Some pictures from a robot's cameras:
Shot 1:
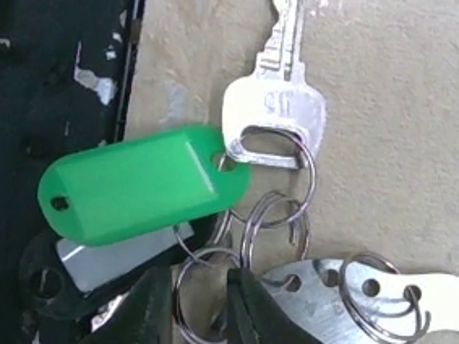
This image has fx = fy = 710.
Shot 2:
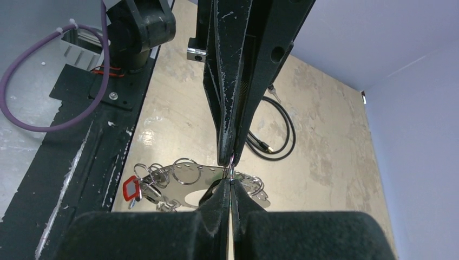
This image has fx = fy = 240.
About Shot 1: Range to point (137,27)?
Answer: 16.5cm
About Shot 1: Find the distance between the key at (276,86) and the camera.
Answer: 16.5cm
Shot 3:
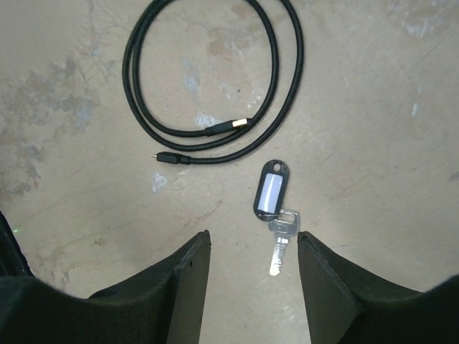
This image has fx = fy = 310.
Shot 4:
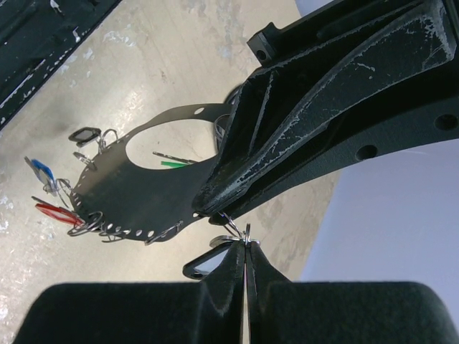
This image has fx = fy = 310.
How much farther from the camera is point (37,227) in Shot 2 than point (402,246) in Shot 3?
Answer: 8.1cm
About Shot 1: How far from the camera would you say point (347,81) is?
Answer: 16.6cm
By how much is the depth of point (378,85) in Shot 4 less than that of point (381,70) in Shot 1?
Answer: 5.0cm
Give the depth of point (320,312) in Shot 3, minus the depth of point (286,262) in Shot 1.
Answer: -7.3cm
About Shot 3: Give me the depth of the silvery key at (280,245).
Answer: 24.1cm
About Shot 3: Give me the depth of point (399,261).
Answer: 20.8cm
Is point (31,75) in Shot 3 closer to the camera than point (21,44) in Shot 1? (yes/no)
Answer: no
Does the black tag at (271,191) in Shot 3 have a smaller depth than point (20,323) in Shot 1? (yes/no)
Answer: no
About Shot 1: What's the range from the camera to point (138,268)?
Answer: 16.5cm
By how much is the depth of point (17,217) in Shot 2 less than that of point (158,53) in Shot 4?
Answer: 12.2cm
